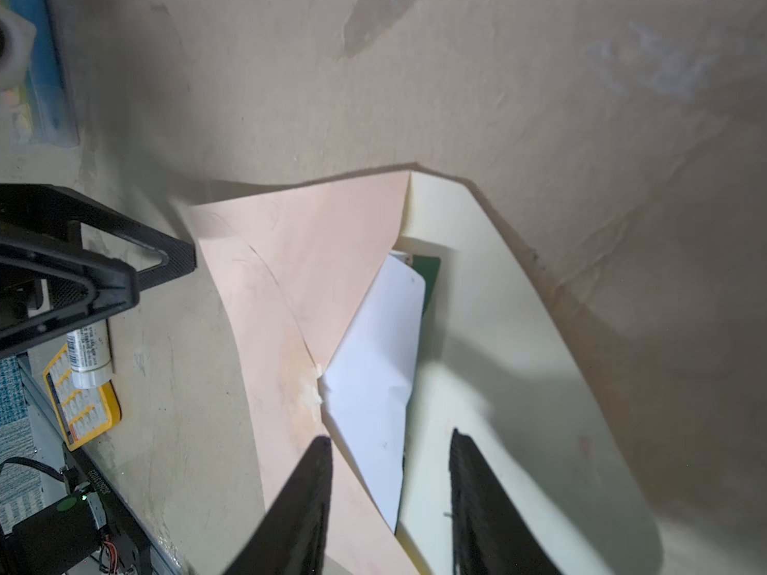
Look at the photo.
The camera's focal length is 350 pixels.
Operator: A caption banner slides in from one edge of the photo. From which edge, bottom or top, must it come to cover the peach-pink envelope before the letter?
Robot: top
Operator: If y coordinates were measured upward from the bottom edge of the photo, which of the letter or the peach-pink envelope would have the larger y?
Robot: the peach-pink envelope
